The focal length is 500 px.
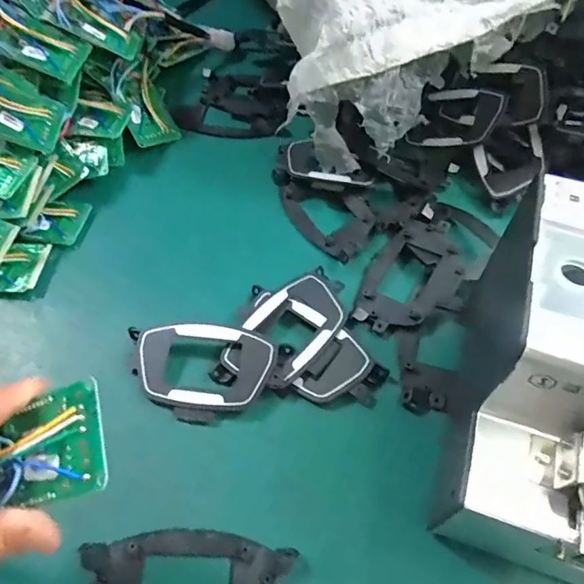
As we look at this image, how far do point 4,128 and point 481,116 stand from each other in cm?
43.0

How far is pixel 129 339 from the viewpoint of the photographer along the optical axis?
1.231 ft

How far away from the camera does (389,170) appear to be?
449mm

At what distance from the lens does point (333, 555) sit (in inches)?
11.59

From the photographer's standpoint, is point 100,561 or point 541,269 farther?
point 100,561

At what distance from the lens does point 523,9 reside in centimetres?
38.0

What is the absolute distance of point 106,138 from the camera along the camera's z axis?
0.465 meters

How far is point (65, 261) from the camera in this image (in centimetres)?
42.5

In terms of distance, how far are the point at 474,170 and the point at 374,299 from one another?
0.182 m

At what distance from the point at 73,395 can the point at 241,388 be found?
0.143m

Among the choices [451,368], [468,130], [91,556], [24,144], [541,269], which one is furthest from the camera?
[468,130]

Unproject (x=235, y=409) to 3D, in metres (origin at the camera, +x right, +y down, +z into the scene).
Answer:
(-0.040, 0.083, 0.348)

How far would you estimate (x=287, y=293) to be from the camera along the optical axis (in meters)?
0.391

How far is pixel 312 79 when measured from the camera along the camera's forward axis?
0.412 metres

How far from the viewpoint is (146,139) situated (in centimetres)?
49.8

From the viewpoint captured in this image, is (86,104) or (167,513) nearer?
(167,513)

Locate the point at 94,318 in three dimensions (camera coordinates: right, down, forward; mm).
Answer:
(-152, 21, 383)

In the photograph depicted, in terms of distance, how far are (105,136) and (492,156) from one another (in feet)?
1.195

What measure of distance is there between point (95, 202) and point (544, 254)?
37.7 cm

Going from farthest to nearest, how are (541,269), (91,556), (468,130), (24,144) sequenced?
(468,130) > (24,144) > (91,556) > (541,269)

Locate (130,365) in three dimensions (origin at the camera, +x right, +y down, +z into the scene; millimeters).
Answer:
(-119, 54, 365)

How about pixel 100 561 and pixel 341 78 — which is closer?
pixel 100 561

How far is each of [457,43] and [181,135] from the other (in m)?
0.279
